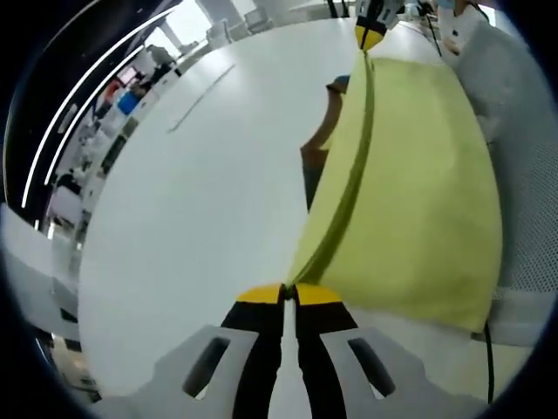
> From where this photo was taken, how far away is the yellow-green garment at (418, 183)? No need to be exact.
5 inches
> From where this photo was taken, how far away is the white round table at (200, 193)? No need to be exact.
9 inches
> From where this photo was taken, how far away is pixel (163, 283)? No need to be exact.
7 inches
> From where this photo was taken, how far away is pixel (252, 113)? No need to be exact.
10 inches
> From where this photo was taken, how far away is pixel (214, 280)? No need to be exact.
6 inches
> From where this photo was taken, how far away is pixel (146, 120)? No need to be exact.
24 inches
